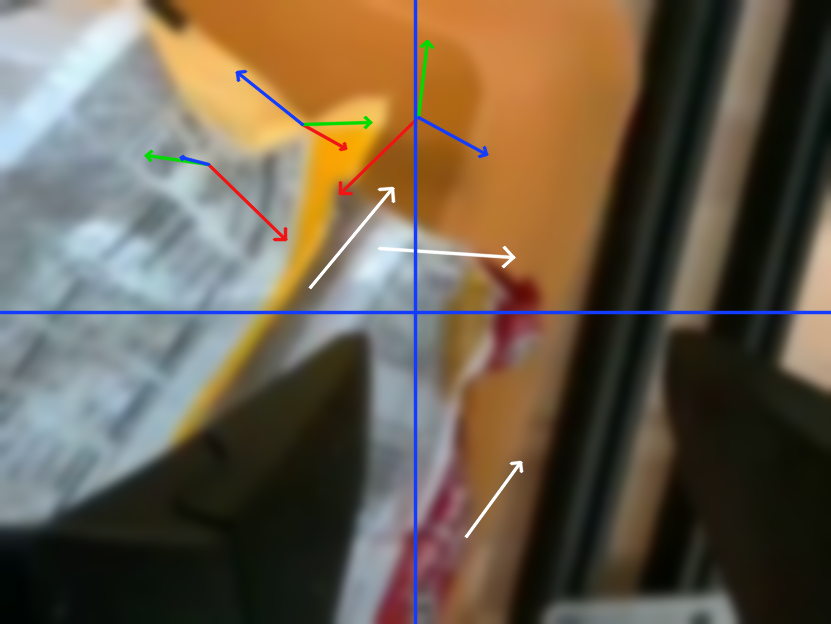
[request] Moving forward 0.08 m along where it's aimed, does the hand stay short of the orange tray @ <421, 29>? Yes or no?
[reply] Yes.
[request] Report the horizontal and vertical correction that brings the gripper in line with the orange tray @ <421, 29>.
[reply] Left 0.02 m, up 0.04 m.
